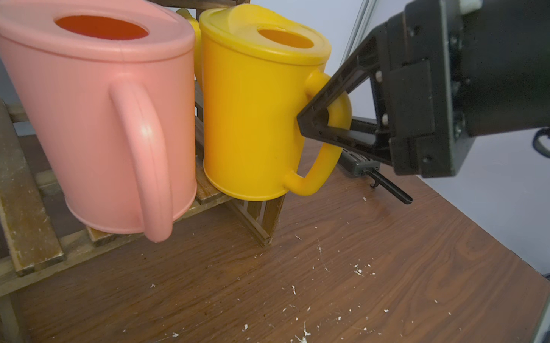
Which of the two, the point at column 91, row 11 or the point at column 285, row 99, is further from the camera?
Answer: the point at column 285, row 99
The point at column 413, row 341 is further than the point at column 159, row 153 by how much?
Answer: 205 millimeters
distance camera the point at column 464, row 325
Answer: 365 millimeters
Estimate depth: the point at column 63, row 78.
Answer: 122 millimeters
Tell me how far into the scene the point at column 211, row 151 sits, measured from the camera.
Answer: 230 millimeters
